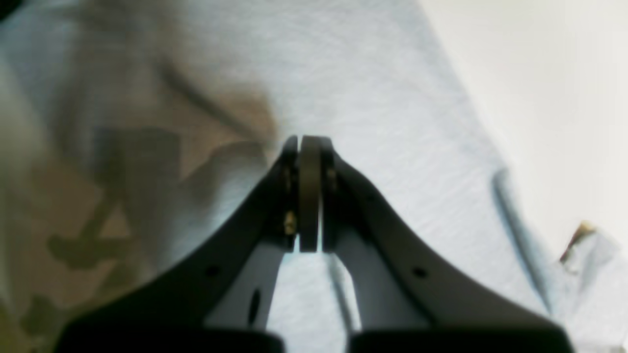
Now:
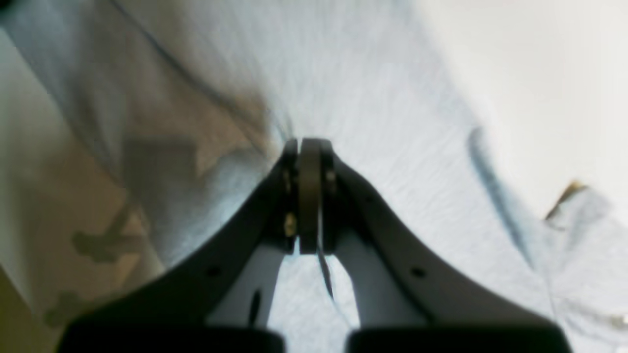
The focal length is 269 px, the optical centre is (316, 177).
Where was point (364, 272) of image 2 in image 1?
on the gripper
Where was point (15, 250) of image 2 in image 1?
out of view
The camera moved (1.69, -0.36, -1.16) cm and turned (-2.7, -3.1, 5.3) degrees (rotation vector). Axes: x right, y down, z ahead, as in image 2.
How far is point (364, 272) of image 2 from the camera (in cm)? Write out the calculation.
Same point in image 1: it moves with the camera, so can't triangulate
Depth by eye ≈ 7.8 cm
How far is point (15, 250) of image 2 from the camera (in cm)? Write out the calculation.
Same point in image 1: out of view, so can't triangulate
Depth by eye ≈ 18.3 cm
